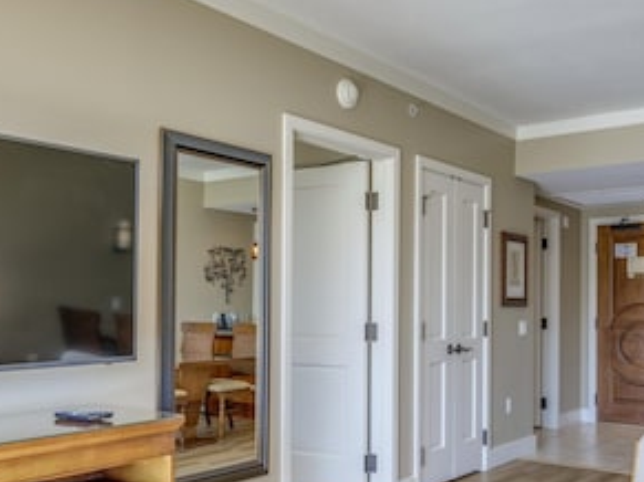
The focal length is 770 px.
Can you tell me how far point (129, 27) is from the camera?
3.20m

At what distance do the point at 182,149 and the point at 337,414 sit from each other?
213 centimetres

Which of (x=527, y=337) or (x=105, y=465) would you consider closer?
(x=105, y=465)

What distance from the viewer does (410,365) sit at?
4.79 metres

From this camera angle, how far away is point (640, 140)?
18.3 ft

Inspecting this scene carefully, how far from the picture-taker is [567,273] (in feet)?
26.6

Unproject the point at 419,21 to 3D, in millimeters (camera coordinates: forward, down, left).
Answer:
(3977, -1099, -493)

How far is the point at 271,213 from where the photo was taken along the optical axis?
378 cm

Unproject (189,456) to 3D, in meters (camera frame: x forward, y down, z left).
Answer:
(3.36, 0.96, 0.59)

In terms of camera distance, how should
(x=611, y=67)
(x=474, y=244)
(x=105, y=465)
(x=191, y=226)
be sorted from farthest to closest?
(x=474, y=244)
(x=611, y=67)
(x=191, y=226)
(x=105, y=465)

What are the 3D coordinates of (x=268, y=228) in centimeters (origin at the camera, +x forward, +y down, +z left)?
(376, -5, 26)

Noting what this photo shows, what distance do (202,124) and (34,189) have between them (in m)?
1.03

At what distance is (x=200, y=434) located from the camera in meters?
3.39

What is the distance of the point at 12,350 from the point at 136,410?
481 mm

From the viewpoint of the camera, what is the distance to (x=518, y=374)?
6.16 m

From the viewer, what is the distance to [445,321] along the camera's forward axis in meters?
5.19

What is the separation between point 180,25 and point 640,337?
6.31 metres

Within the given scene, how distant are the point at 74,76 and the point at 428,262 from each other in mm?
2734

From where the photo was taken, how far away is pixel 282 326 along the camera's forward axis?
3.80m

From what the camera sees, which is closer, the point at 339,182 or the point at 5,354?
the point at 5,354

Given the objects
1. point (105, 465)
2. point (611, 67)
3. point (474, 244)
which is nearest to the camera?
point (105, 465)

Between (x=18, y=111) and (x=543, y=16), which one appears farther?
(x=543, y=16)

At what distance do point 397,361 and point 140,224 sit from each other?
212 centimetres
